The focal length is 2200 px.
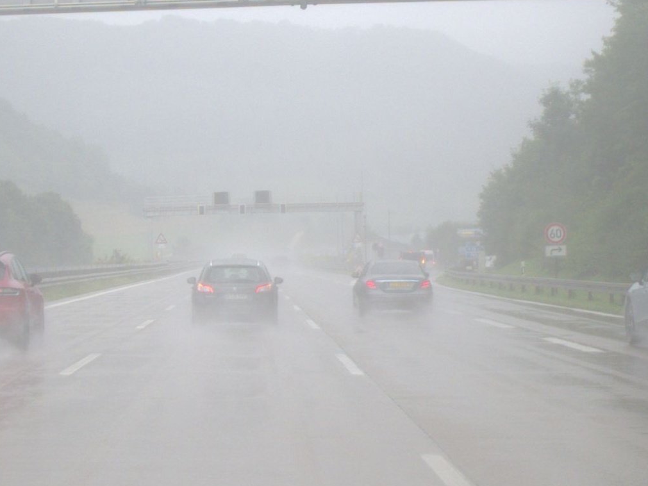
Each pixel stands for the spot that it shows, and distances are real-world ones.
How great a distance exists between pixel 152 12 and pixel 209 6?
2.97ft

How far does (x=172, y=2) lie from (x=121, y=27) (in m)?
0.86

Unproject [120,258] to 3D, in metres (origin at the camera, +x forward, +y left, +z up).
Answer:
(33.81, 3.13, -0.23)

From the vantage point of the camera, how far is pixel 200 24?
1326 inches

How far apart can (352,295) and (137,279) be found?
332 centimetres

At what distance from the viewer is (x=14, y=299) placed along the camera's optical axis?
3302 centimetres

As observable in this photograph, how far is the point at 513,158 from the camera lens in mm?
33773

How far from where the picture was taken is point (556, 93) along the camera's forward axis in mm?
33724

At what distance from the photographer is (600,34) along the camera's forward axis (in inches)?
1326

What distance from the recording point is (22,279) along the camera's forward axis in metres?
33.6

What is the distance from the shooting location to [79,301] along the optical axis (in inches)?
1330

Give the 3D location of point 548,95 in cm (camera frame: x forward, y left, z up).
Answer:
(3365, -344, 224)

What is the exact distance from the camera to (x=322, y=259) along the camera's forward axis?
33.8 metres

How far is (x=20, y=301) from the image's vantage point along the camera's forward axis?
33319mm

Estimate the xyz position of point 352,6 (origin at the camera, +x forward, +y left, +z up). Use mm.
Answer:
(33706, -443, 3595)
